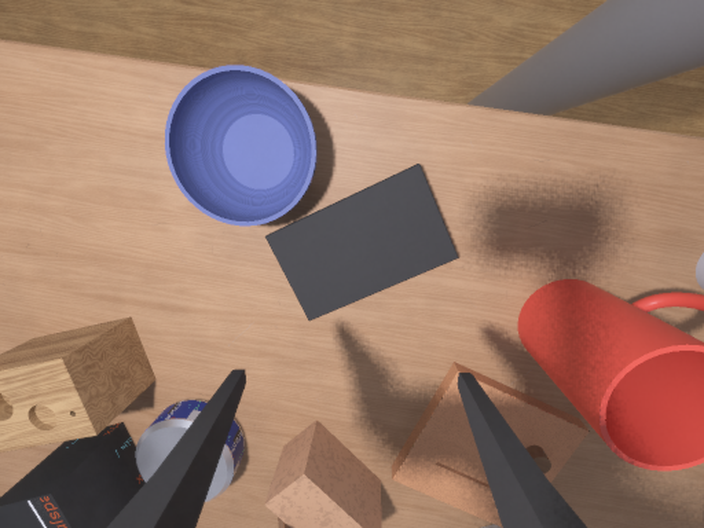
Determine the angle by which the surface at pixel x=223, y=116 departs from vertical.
around 46°

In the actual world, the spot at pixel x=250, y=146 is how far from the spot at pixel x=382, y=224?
around 11.3 cm

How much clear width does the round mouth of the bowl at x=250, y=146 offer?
around 9.3 cm

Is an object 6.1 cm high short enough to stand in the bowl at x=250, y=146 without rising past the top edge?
nope

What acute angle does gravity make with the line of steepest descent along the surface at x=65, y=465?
around 0°

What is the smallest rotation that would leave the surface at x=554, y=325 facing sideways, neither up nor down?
around 0°

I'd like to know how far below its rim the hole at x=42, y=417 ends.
around 0.5 cm

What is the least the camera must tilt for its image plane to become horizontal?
around 14°

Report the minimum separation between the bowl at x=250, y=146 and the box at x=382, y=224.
around 1.4 cm

